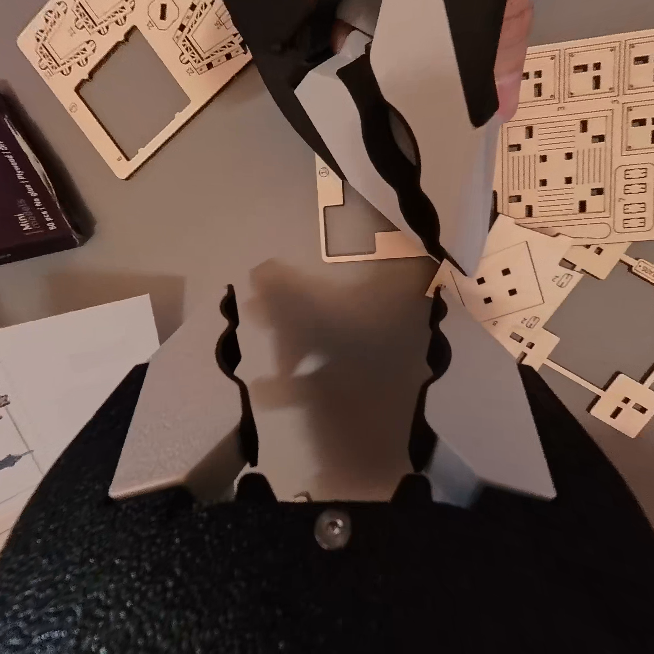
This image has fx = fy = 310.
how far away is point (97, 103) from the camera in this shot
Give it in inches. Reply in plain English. Somewhere near 6.5 in.
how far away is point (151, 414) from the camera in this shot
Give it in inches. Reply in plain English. Somewhere near 3.0 in.
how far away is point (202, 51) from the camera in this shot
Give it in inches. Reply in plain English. Somewhere near 6.0 in.
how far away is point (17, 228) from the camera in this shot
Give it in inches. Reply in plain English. Somewhere near 6.1 in.
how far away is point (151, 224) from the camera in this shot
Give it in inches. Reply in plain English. Somewhere near 6.8 in.
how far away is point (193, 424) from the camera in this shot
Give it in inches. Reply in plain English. Somewhere near 2.9 in.
